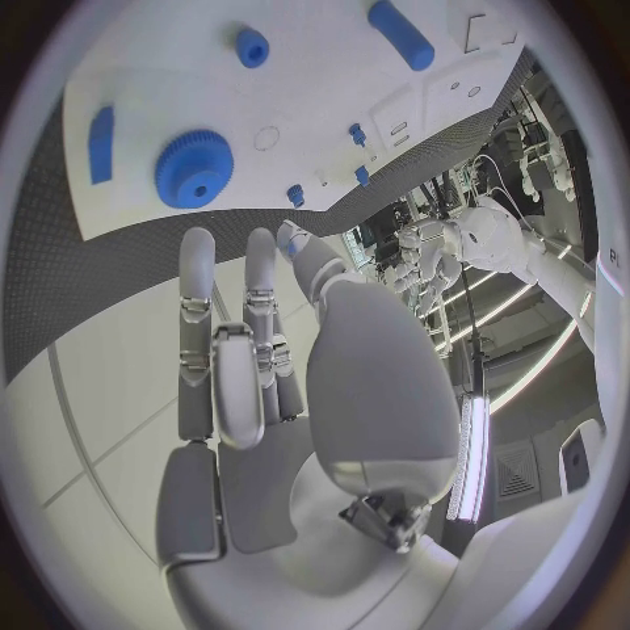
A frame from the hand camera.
* **Euclidean the surface at [390, 185]–the surface at [167, 344]:** 1179 millimeters
* **point-to-point distance the surface at [340, 173]–the surface at [432, 147]:** 234 millimeters
* **true distance the surface at [374, 247] to the surface at [230, 246]:** 1851 millimeters
* **farther one between the surface at [230, 246] and the surface at [374, 247]:** The surface at [374, 247]
* **closest to lens, the surface at [390, 185] or the surface at [340, 173]:** The surface at [340, 173]
